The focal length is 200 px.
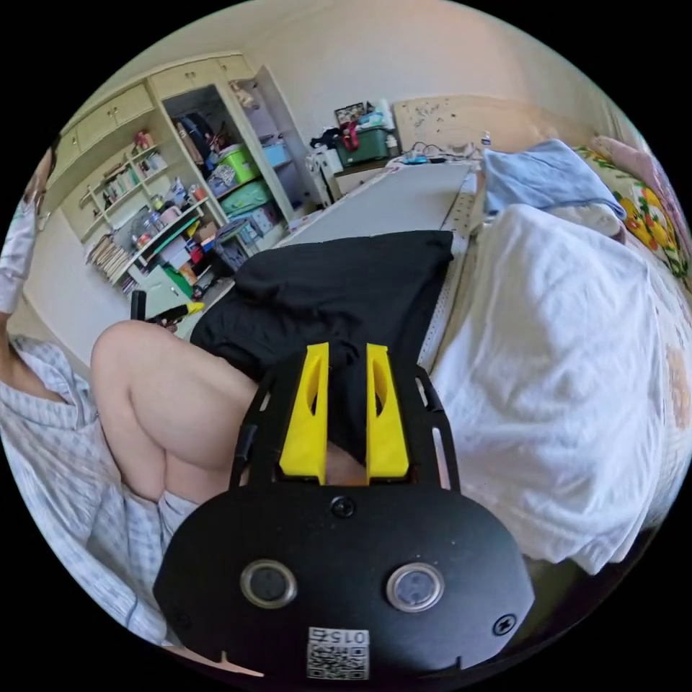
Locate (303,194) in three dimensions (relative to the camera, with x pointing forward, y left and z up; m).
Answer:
(4.018, 1.081, 3.810)

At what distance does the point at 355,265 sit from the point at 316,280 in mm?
121

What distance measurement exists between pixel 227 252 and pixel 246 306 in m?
3.06

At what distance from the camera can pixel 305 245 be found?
0.76 m

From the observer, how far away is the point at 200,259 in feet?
10.41

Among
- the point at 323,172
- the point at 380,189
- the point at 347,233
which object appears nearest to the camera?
the point at 347,233

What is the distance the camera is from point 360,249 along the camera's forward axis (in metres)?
0.61

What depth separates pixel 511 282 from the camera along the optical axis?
0.27 m

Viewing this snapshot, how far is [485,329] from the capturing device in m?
0.29

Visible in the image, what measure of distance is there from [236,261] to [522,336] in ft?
12.34

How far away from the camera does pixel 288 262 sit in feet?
2.32

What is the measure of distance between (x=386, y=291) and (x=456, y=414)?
0.30 m

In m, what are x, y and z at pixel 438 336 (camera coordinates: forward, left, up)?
(0.383, -0.181, 0.030)

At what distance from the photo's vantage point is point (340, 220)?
3.241 feet

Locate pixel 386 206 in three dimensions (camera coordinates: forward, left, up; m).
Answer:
(0.931, -0.206, 0.790)

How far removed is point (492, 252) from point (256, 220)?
4523mm

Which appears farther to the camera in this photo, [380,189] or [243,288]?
[380,189]

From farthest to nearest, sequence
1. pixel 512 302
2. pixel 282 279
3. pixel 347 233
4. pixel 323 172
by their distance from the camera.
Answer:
pixel 323 172, pixel 347 233, pixel 282 279, pixel 512 302

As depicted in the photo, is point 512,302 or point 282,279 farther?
point 282,279

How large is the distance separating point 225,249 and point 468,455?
145.89 inches

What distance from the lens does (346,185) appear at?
8.619ft

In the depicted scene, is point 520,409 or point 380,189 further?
point 380,189

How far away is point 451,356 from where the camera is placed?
1.016 ft
